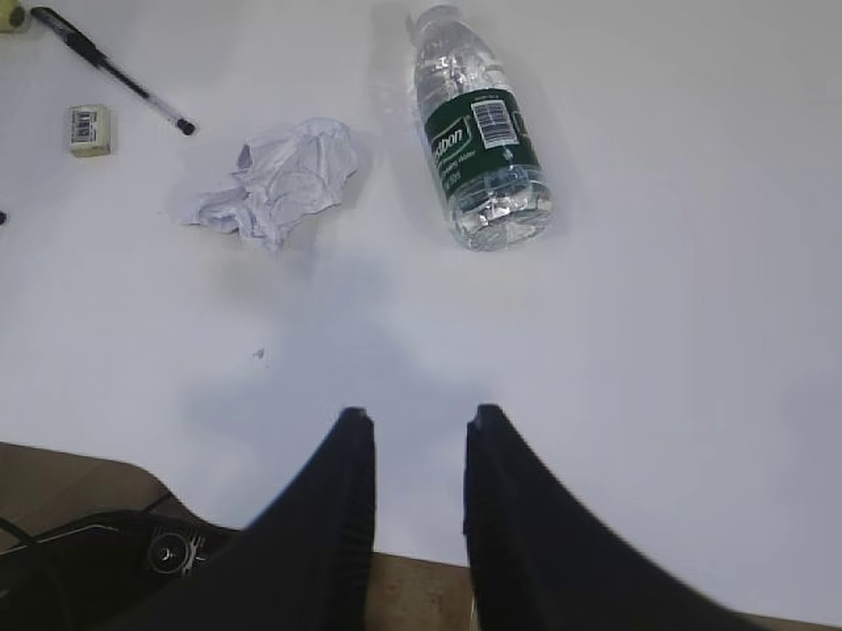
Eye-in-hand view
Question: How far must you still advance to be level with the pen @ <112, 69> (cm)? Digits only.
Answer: 37.6

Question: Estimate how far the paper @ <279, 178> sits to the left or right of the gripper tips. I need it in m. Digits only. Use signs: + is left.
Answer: +0.076

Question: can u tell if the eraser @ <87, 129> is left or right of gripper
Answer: left

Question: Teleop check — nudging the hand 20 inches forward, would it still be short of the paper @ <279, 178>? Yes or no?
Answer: No.

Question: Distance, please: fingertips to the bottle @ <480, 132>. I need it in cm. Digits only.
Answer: 28.7

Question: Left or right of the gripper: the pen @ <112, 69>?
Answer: left

